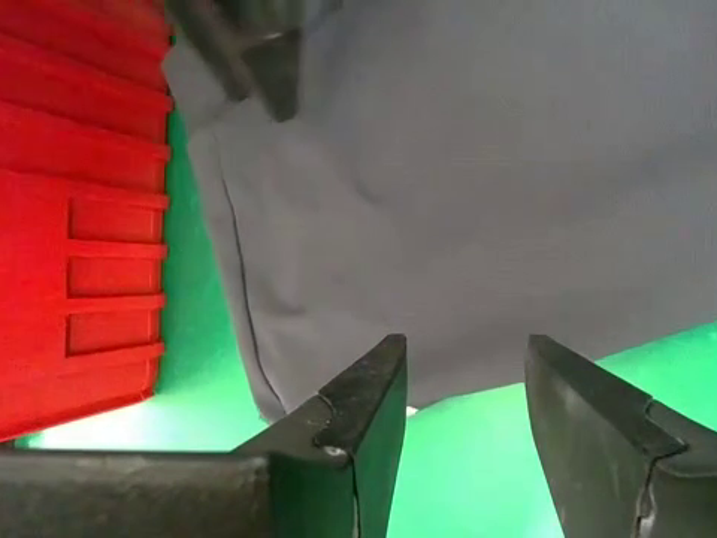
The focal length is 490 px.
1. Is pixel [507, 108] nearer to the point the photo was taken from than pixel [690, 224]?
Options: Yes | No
No
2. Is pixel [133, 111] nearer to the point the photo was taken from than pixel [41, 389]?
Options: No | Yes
No
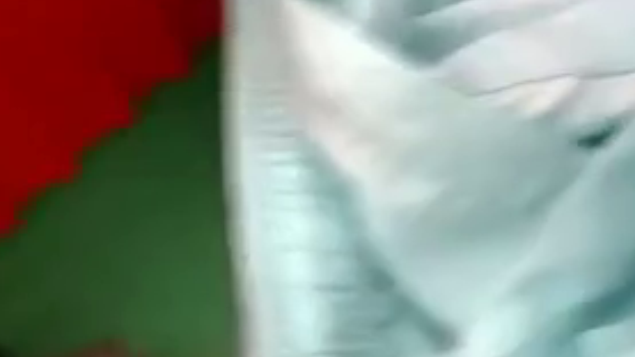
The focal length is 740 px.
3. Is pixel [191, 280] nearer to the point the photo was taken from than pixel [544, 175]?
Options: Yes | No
No
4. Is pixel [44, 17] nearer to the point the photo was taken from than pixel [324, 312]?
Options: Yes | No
No
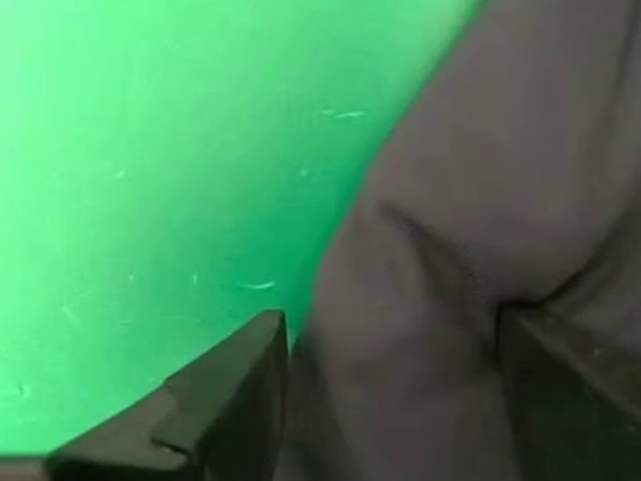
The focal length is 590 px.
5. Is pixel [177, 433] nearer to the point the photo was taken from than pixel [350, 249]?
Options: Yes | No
Yes
